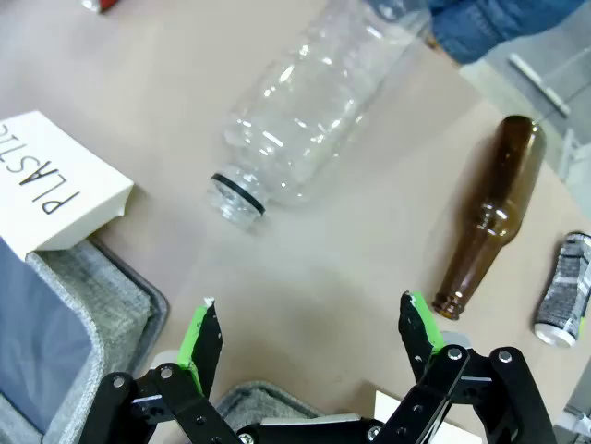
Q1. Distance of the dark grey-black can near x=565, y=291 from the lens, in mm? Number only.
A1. 251

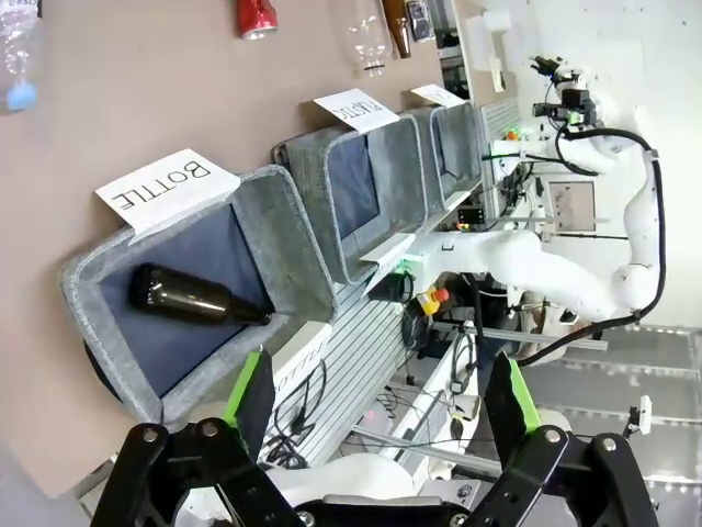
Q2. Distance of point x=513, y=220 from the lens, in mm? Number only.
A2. 2046

